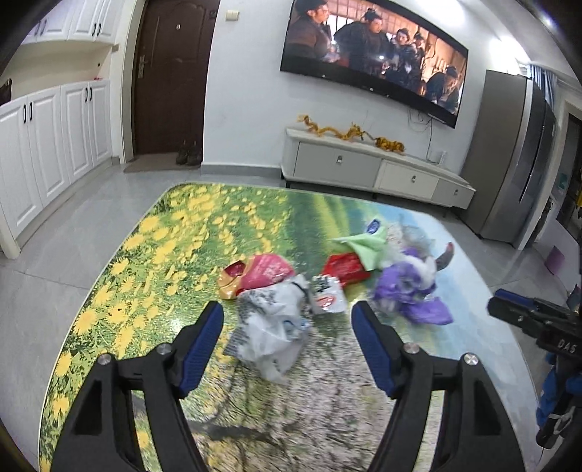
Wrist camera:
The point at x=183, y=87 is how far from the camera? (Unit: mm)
1566 mm.
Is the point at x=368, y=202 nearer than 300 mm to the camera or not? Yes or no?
No.
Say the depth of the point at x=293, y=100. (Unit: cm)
130.3 cm.
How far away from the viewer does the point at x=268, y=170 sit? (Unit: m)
1.625 m.
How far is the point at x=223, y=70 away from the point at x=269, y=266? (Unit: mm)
1558 mm.
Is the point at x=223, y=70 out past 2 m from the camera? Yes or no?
No.
